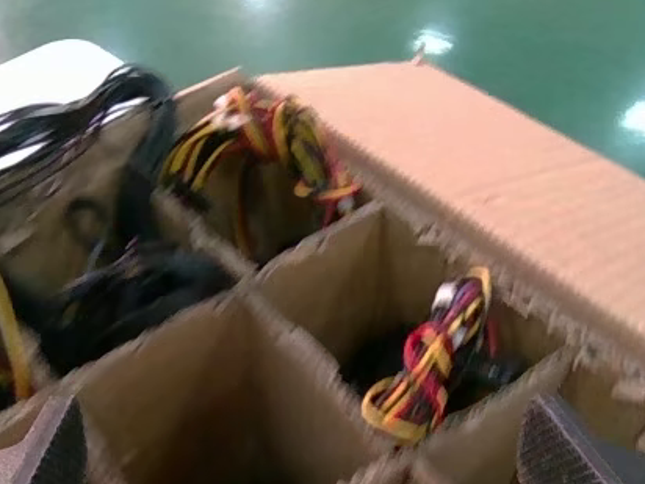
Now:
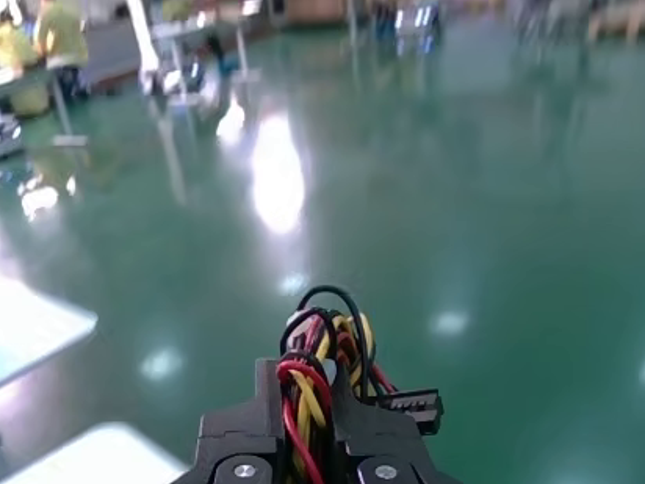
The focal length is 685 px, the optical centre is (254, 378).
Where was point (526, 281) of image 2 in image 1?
out of view
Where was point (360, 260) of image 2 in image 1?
out of view
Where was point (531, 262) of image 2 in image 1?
out of view
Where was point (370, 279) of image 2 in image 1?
out of view
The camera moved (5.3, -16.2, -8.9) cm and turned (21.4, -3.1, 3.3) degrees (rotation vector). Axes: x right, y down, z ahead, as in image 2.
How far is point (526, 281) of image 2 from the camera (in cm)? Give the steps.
Same point in image 1: out of view, so can't triangulate
Estimated depth ≈ 226.4 cm
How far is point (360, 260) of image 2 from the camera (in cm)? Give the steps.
Same point in image 1: out of view, so can't triangulate
Estimated depth ≈ 258.1 cm
